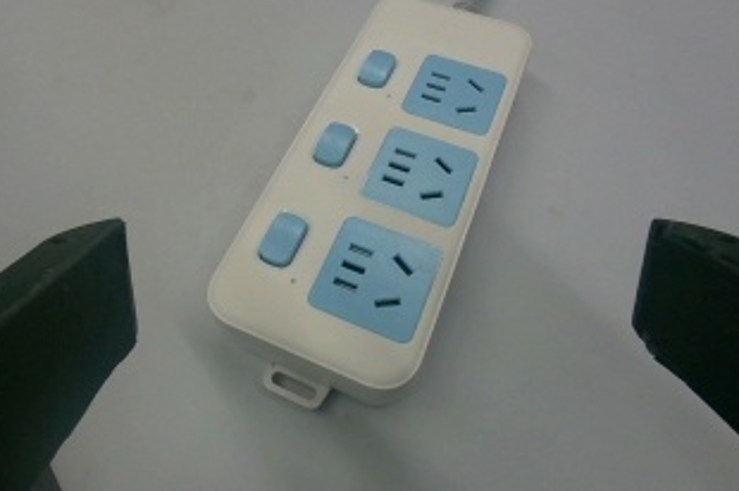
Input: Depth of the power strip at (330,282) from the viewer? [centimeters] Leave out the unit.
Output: 16.2
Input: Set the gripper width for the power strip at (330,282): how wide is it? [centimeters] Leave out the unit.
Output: 6.8
